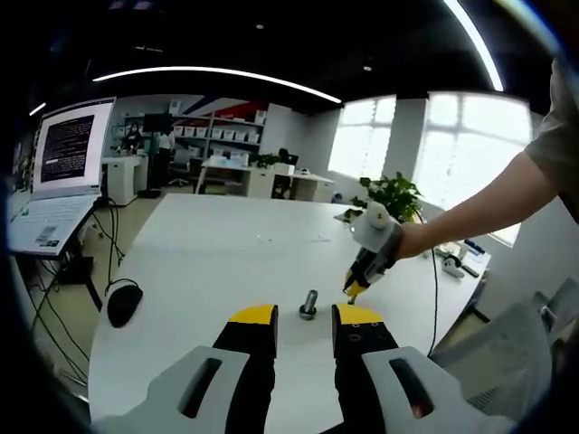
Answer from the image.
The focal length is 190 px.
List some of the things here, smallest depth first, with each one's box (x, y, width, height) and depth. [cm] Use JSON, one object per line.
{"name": "metal bolt", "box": [299, 290, 19, 30], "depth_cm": 35.8}
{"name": "white desk", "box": [89, 194, 390, 239], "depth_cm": 45.7}
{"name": "green potted plant", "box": [344, 172, 78, 50], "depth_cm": 99.7}
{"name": "white desk", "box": [195, 162, 139, 41], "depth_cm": 313.6}
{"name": "green potted plant", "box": [250, 154, 30, 15], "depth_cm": 351.5}
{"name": "gray chair", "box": [168, 148, 22, 38], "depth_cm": 430.0}

